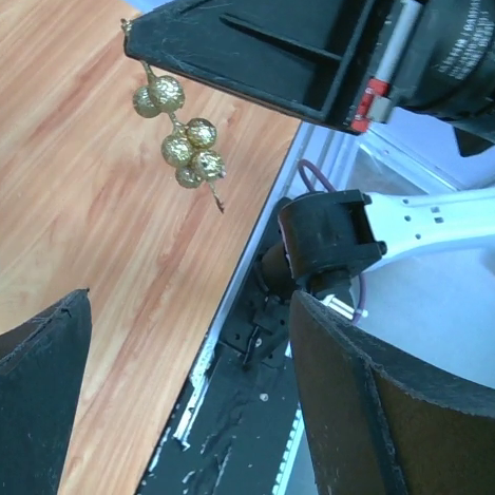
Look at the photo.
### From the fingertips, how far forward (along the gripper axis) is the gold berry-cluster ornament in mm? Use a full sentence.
The approach depth from the fingertips to the gold berry-cluster ornament is about 68 mm.

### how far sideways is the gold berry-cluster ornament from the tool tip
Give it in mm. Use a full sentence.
Measured left/right from the fingertips, the gold berry-cluster ornament sits 1 mm right.

